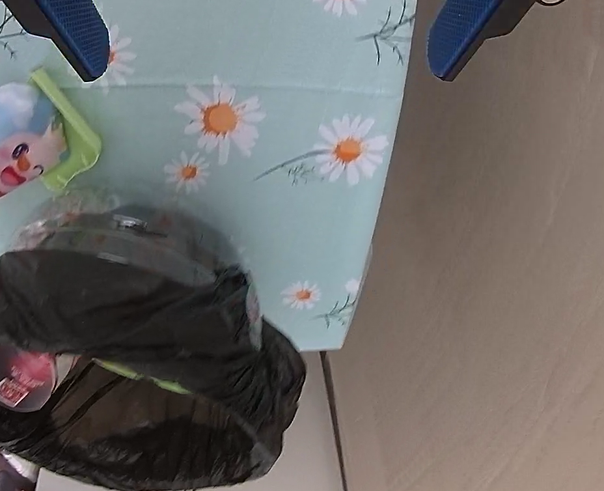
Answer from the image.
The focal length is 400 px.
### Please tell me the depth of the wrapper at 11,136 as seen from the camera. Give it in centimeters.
22.4 centimetres

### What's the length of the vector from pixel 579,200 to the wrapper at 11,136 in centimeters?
50.3 centimetres

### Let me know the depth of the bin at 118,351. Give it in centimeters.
16.8 centimetres

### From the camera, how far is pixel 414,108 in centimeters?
71.1 centimetres

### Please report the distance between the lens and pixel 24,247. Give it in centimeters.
20.8 centimetres

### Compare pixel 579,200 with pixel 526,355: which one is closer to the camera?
pixel 579,200

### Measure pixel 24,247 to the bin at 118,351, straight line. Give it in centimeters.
10.7 centimetres

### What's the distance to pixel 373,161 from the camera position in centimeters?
32.6 centimetres

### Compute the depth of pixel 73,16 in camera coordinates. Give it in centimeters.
7.3 centimetres

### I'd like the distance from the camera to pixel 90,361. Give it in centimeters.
36.4 centimetres

